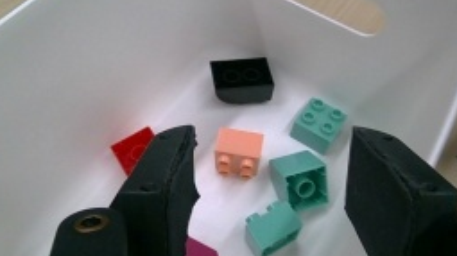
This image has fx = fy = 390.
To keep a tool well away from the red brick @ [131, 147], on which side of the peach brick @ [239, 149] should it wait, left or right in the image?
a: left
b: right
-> b
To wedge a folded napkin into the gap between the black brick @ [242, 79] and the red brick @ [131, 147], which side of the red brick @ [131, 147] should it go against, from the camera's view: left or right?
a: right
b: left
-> a
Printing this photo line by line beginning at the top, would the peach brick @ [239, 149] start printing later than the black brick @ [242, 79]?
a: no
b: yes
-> b
